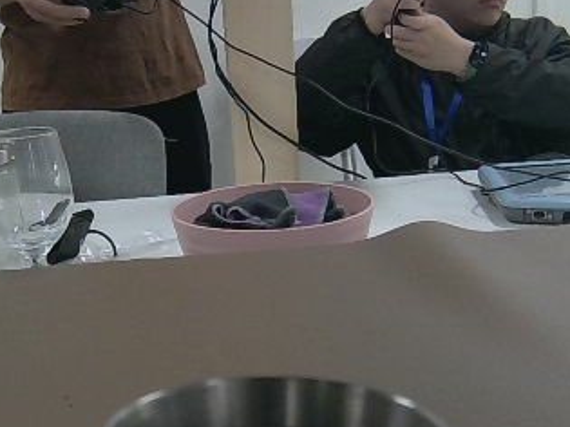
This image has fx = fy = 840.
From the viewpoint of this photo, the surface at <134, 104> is 1584 mm away.
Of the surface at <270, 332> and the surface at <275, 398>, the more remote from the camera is the surface at <270, 332>.
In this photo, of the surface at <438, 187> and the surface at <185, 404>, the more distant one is the surface at <438, 187>.
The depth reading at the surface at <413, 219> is 1120 mm.
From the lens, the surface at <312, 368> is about 439 mm away.
